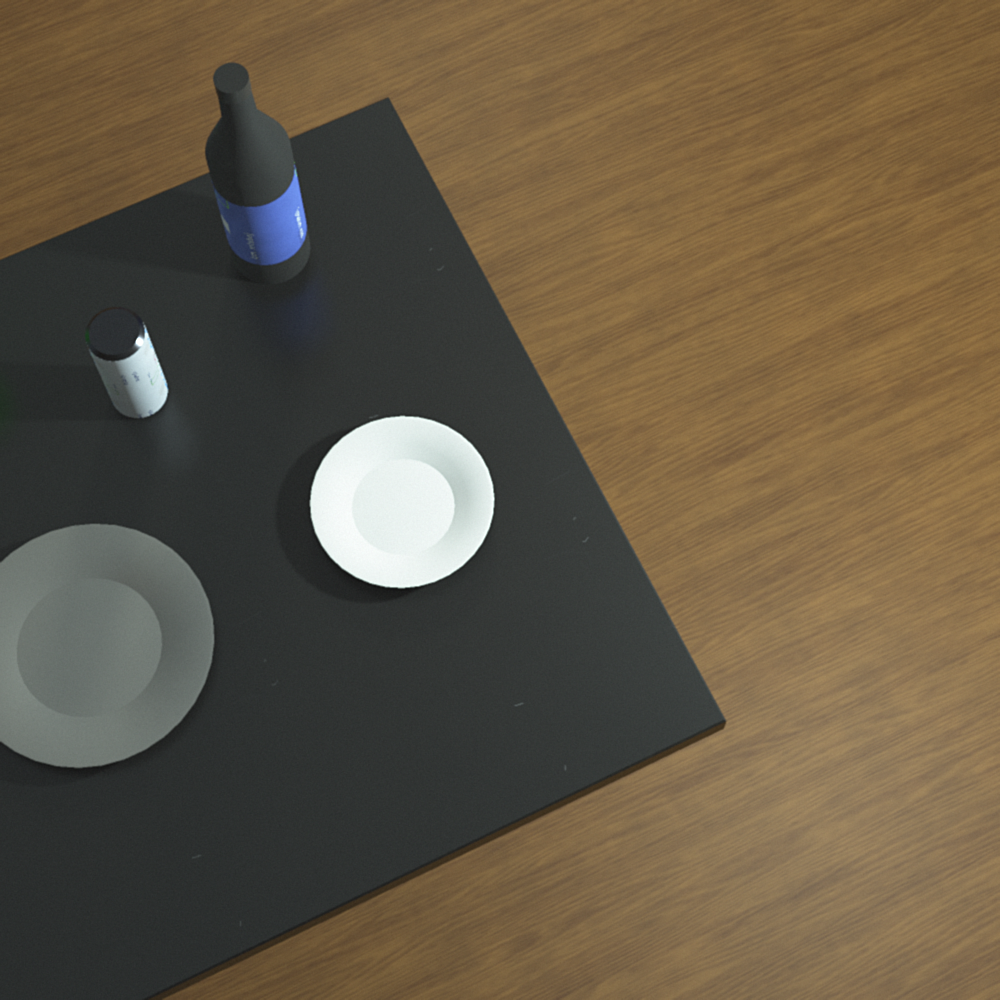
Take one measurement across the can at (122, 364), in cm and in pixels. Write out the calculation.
True size ≈ 5.0 cm
Opposite edges: (100, 373), (153, 352)
Size in pixels = √((153 − 100)² + (373 − 352)²) = 57 px
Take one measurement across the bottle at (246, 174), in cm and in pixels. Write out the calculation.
True size ≈ 7.3 cm
Opposite edges: (213, 183), (293, 162)
Size in pixels = √((293 − 213)² + (183 − 162)²) = 83 px
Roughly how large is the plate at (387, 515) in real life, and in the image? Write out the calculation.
True size ≈ 16.6 cm
Opposite edges: (339, 564), (464, 439)
Size in pixels = √((464 − 339)² + (564 − 439)²) = 177 px
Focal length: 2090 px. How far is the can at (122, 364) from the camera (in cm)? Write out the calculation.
Depth = focal length × true size ÷ size in pixels = 2090 × 5.0 ÷ 57 = 183.3 cm
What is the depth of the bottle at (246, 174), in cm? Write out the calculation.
Depth = focal length × true size ÷ size in pixels = 2090 × 7.3 ÷ 83 = 183.8 cm
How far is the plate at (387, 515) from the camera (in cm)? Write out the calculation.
Depth = focal length × true size ÷ size in pixels = 2090 × 16.6 ÷ 177 = 196.0 cm
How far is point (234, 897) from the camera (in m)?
1.796
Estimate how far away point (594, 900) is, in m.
2.472
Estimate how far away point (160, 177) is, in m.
2.834
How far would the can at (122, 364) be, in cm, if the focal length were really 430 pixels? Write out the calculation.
Depth = focal length × true size ÷ size in pixels = 430 × 5.0 ÷ 57 = 37.7 cm
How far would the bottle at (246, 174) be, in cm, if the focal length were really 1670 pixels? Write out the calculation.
Depth = focal length × true size ÷ size in pixels = 1670 × 7.3 ÷ 83 = 146.9 cm
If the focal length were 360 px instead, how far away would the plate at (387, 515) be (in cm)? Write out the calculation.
Depth = focal length × true size ÷ size in pixels = 360 × 16.6 ÷ 177 = 33.8 cm
